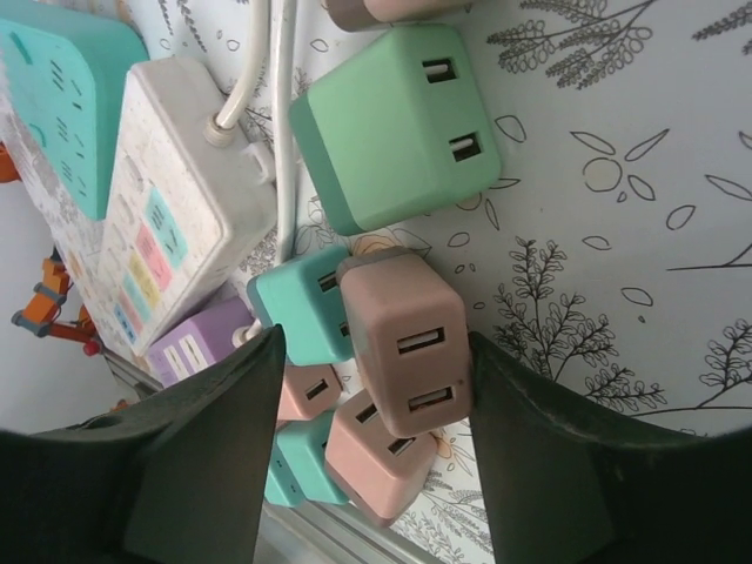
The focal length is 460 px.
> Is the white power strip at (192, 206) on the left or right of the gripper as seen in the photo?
left
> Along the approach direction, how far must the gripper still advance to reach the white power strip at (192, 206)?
6.2 cm
